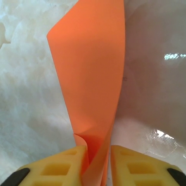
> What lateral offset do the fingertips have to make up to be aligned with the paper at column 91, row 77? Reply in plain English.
From here, 6mm to the left.
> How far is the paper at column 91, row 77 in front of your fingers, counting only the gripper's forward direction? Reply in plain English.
Roughly 47mm ahead of the tips.
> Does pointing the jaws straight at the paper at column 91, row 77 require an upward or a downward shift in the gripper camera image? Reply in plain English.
It has to go up to point at the paper at column 91, row 77.
